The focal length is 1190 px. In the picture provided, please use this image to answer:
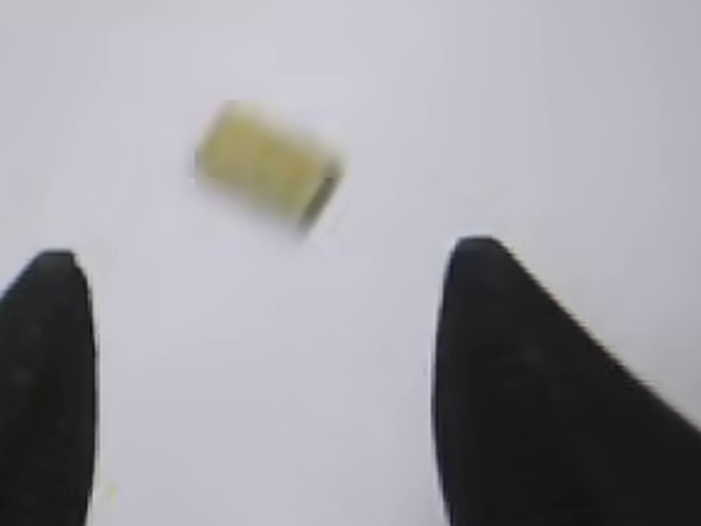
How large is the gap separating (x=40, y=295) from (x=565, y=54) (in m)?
0.221

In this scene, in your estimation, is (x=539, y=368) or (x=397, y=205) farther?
(x=397, y=205)

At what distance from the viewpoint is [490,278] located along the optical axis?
0.111 metres

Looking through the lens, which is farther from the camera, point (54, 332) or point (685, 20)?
point (685, 20)

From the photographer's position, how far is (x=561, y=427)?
0.289 ft

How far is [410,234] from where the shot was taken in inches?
11.88

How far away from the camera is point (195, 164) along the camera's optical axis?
307 mm

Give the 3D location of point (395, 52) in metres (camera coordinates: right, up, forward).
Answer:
(0.012, 0.054, 0.305)

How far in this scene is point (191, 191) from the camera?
0.305 metres

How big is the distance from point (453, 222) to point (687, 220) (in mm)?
56

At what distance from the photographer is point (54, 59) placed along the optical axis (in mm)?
310

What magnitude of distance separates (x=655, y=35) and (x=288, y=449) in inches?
5.38

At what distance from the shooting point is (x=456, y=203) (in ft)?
0.991

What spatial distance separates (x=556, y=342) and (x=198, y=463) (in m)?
0.206

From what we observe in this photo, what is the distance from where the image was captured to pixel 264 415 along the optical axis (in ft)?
0.969

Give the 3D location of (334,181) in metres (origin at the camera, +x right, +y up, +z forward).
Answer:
(-0.004, 0.021, 0.305)

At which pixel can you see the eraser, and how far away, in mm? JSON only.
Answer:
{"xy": [268, 166], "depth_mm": 307}
